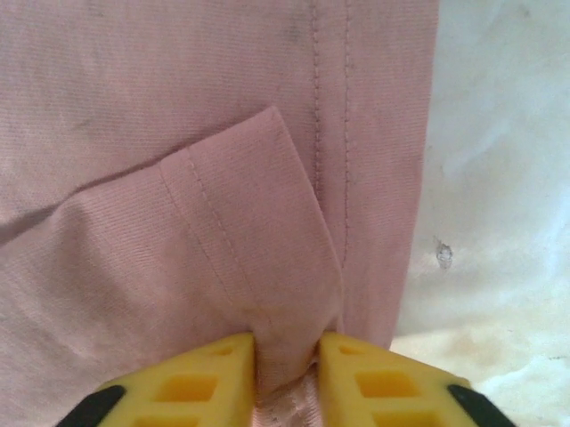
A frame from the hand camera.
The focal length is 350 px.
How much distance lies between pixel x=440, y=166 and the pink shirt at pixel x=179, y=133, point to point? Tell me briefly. From pixel x=440, y=166 to the pink shirt at pixel x=179, y=133 it is 6.3 cm.
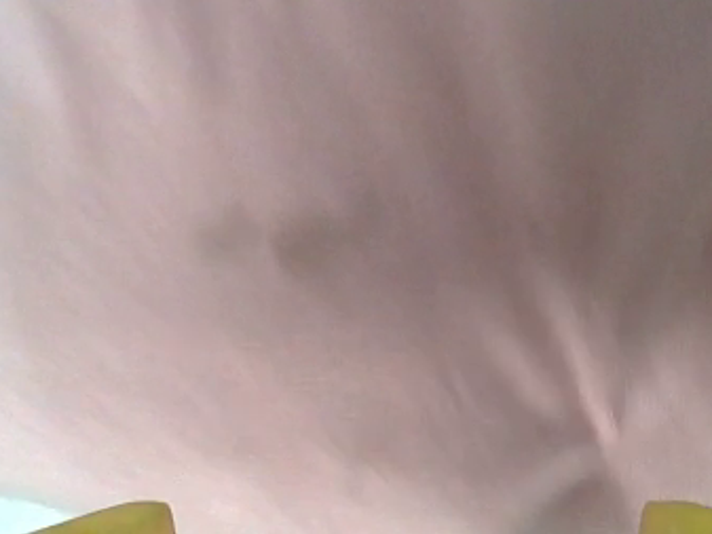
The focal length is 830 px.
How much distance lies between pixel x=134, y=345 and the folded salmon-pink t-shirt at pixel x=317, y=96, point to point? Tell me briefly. From pixel x=134, y=345 to the folded salmon-pink t-shirt at pixel x=317, y=96 it is 7.4 cm.
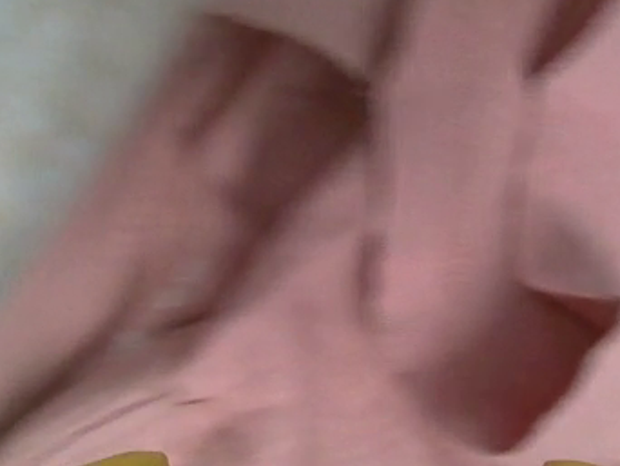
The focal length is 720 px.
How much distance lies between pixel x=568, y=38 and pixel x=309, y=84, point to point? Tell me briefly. From pixel x=568, y=38 to pixel x=309, y=84 it is 7.7 cm.
